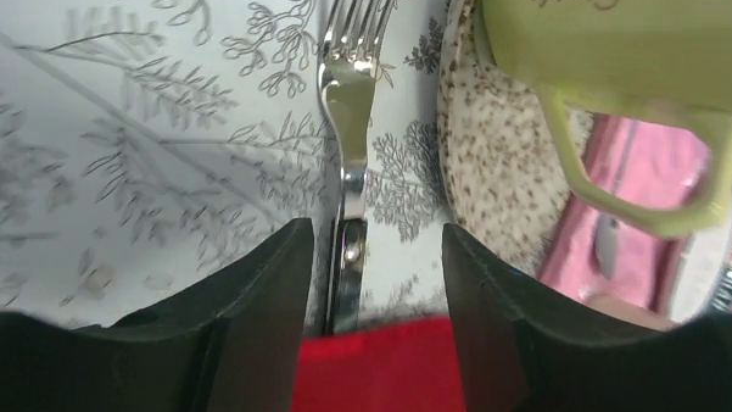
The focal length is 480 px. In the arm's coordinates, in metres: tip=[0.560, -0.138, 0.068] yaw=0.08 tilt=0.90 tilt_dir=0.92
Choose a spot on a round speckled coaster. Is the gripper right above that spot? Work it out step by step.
Round speckled coaster: at (504, 182)
Where the gripper would land: (313, 204)
Error right in the image ~ 0.103 m
Error up in the image ~ -0.006 m, ignoring height (the point only appears above the landing spot because of the viewpoint)
Image right, in the arm's axes = (cos(yaw), sin(yaw)) = (cos(0.08), sin(0.08)) = (0.997, 0.080)
Image up, in the arm's axes = (-sin(yaw), cos(yaw)) = (-0.080, 0.997)
Move = error right * image right + error up * image up = 0.103 * (0.997, 0.080) + (-0.006) * (-0.080, 0.997) = (0.103, 0.002) m
Goal = tip + move = (0.560, -0.138) + (0.103, 0.002) = (0.663, -0.136) m
Distance to move = sqrt(0.103**2 + 0.002**2) = 0.103 m
Lined up (within 0.02 m)? 0.103 >= 0.02, so no
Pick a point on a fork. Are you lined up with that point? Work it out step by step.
Fork: at (350, 48)
Where the gripper would land: (313, 204)
Error right in the image ~ 0.016 m
Error up in the image ~ 0.056 m
Image right, in the arm's axes = (cos(yaw), sin(yaw)) = (cos(0.08), sin(0.08)) = (0.997, 0.080)
Image up, in the arm's axes = (-sin(yaw), cos(yaw)) = (-0.080, 0.997)
Move = error right * image right + error up * image up = 0.016 * (0.997, 0.080) + 0.056 * (-0.080, 0.997) = (0.011, 0.057) m
Goal = tip + move = (0.560, -0.138) + (0.011, 0.057) = (0.571, -0.081) m
Distance to move = sqrt(0.011**2 + 0.057**2) = 0.058 m
Lined up (within 0.02 m)? 0.058 >= 0.02, so no
